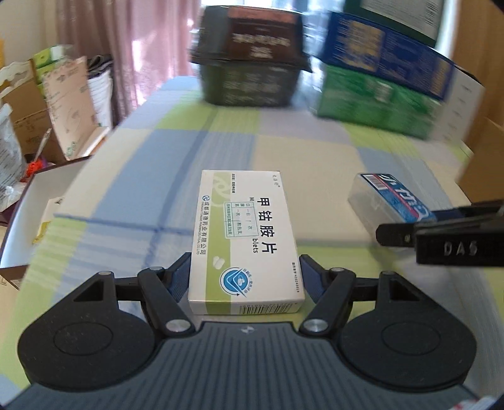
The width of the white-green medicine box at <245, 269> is 6.6 centimeters.
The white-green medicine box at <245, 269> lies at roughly 13.5 centimeters from the camera.
